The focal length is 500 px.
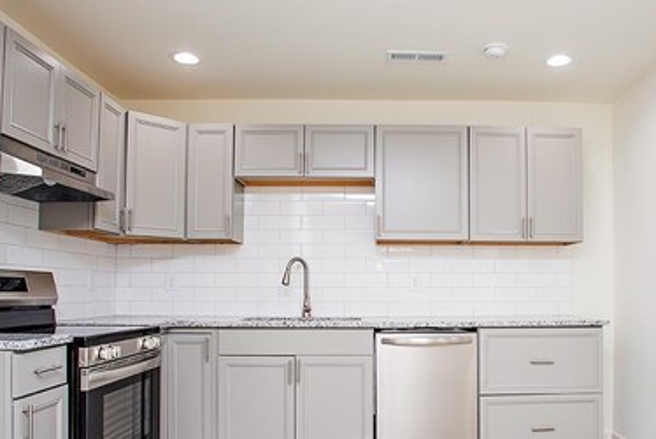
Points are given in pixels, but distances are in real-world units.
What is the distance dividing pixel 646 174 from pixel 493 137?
3.41 ft

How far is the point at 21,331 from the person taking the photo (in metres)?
2.68

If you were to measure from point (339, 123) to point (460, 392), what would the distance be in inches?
78.2

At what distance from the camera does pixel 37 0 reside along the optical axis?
2.87 m

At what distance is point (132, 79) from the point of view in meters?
3.75

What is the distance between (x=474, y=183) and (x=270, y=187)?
1.49 metres

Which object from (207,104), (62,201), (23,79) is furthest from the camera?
(207,104)

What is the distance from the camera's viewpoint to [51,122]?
269cm

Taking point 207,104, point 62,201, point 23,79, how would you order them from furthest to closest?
point 207,104, point 62,201, point 23,79

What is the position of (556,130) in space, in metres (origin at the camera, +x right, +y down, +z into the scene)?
(1.61, -0.61, 3.38)

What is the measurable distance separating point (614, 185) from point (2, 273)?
12.7 feet

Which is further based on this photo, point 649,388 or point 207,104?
point 207,104

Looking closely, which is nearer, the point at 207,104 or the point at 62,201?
the point at 62,201

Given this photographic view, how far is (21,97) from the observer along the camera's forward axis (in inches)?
98.6

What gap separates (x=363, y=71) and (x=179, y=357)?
2143 mm

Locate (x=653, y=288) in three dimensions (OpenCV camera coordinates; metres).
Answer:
(2.10, 0.44, 2.92)

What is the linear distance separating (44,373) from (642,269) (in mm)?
3355

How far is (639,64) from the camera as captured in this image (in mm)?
3070

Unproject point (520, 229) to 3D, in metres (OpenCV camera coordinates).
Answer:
(1.34, 0.07, 3.31)

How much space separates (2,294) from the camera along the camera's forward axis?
2.63m

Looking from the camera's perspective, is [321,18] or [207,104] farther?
[207,104]

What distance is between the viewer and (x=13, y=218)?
9.60 feet

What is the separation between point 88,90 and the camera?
3.03 m
